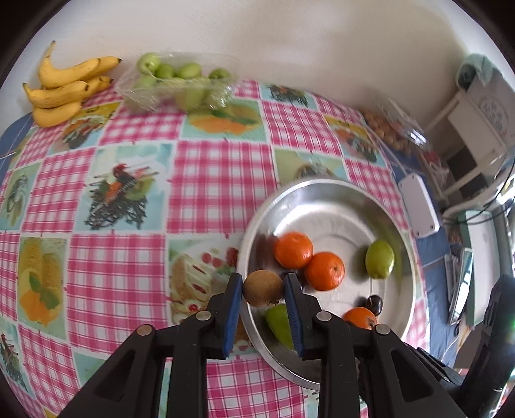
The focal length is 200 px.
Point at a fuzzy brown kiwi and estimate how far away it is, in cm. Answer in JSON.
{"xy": [263, 288], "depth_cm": 11.3}
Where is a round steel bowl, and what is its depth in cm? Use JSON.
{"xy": [335, 190], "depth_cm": 22.3}
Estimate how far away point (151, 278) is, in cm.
16.0
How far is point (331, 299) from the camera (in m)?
0.197
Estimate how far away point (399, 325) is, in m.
0.181
